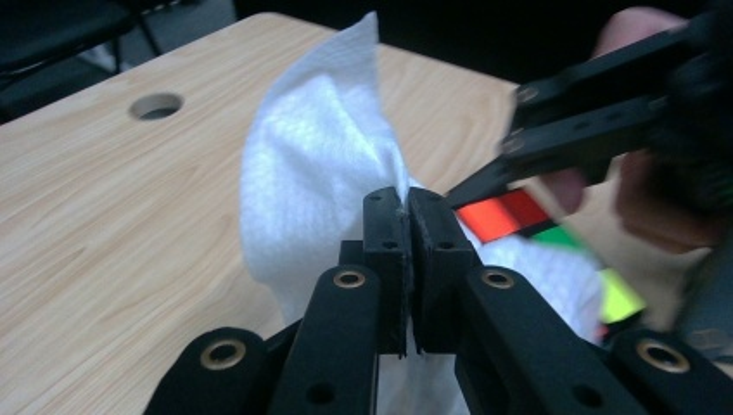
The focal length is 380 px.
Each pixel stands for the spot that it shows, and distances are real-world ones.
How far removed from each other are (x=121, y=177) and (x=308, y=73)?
248mm

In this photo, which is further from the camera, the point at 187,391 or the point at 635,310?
the point at 635,310

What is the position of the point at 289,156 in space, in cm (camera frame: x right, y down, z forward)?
(-2.1, -1.4, 10.4)

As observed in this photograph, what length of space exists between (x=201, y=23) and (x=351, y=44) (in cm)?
195.8

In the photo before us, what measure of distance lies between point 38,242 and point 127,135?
0.120 m

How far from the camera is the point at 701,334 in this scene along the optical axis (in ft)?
0.329

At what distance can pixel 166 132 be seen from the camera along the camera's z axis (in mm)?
334

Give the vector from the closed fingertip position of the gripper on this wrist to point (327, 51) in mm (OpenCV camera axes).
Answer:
(-23, -56, 7)

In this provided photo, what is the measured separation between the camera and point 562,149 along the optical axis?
0.427 feet

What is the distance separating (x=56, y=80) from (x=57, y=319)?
142.1 centimetres

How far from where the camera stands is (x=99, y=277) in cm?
23.2

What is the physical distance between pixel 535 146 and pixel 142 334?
221 millimetres

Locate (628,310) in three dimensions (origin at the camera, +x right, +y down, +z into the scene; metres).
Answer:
(0.074, 0.029, 0.104)

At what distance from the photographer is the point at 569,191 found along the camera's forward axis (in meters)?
0.144

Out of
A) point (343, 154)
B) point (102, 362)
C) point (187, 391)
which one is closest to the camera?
point (187, 391)

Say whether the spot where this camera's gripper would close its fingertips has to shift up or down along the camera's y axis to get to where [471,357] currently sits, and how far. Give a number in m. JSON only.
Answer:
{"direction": "down", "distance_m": 0.021}

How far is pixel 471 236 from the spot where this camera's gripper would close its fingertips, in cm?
2.4

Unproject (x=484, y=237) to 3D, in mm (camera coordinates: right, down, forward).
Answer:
(37, 9, 115)

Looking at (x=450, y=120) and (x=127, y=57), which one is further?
(x=127, y=57)

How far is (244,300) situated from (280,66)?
0.961 feet

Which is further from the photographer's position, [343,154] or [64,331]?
[64,331]

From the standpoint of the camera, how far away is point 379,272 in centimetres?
7.6

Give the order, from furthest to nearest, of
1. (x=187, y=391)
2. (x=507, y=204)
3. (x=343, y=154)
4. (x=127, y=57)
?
(x=127, y=57) > (x=507, y=204) > (x=343, y=154) > (x=187, y=391)

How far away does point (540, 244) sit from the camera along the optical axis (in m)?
0.117

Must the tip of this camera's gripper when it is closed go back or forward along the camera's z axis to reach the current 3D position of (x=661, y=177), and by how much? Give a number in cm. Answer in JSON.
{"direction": "forward", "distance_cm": 3.8}

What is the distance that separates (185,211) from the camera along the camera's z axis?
27.2 cm

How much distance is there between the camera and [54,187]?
0.929 feet
